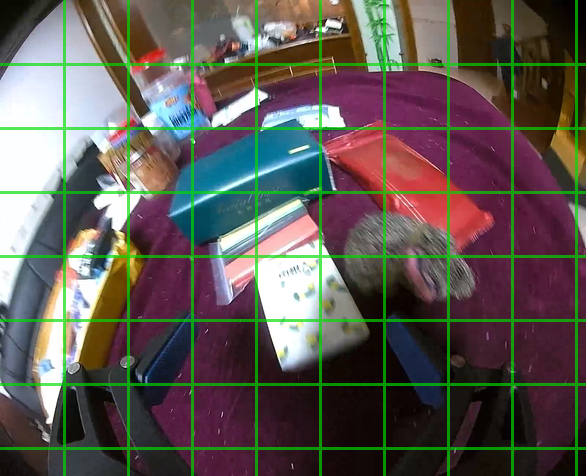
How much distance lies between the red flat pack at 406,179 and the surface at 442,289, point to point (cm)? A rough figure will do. Around 10 cm
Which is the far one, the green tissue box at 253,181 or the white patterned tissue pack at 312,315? The green tissue box
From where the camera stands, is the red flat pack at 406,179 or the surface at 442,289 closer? The surface at 442,289
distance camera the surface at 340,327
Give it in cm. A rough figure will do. Around 12 cm
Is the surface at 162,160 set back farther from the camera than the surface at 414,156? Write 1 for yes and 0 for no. 1
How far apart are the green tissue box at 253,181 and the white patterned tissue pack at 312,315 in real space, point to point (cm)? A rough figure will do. Around 11 cm
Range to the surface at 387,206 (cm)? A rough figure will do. Around 17 cm
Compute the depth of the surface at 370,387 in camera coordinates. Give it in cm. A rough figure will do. Around 11 cm
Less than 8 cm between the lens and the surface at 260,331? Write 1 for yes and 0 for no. 0
